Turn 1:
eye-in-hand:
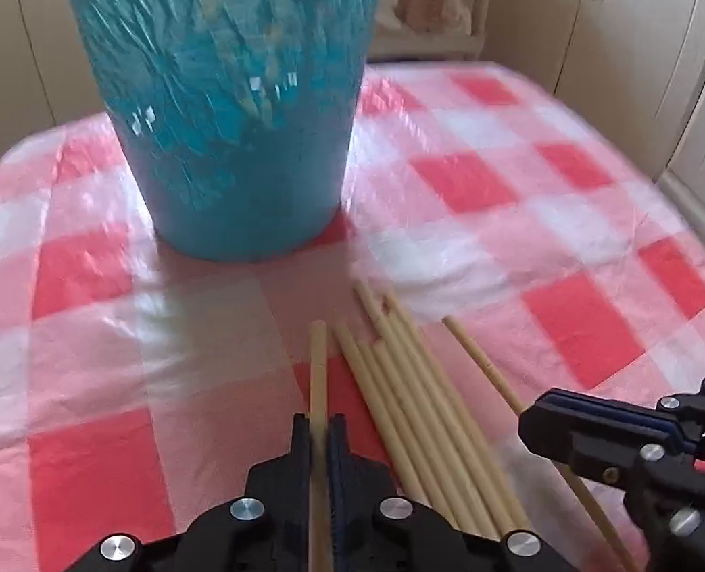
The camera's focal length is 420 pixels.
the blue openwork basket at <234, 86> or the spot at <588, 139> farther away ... the spot at <588, 139>
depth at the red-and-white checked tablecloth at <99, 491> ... 11.1 centimeters
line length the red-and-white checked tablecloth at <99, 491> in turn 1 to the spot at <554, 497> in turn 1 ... 16.4 centimeters
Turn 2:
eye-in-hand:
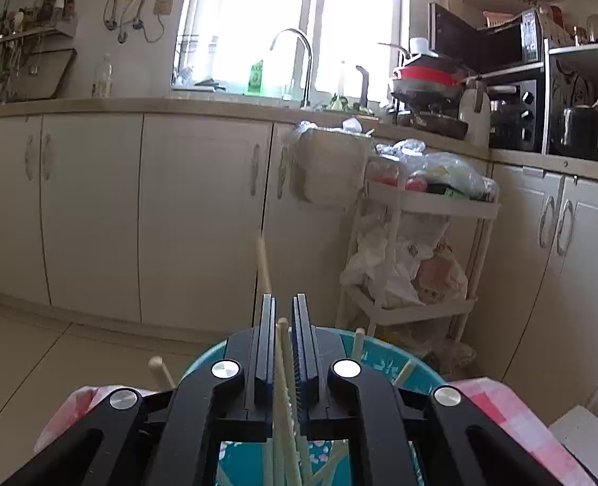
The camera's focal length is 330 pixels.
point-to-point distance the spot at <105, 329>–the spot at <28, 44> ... 136.8 centimeters
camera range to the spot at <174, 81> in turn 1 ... 10.8 centimeters
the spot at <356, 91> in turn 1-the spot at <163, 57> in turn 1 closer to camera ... the spot at <163, 57> in turn 1
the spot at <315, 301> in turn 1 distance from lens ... 17.5 centimeters
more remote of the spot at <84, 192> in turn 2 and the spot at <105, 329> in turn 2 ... the spot at <105, 329> in turn 2
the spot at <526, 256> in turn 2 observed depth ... 80.6 centimeters
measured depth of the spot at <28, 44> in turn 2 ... 92.5 centimeters
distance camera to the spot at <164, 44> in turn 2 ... 118.2 centimeters
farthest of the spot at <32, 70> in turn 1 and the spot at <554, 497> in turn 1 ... the spot at <32, 70> in turn 1
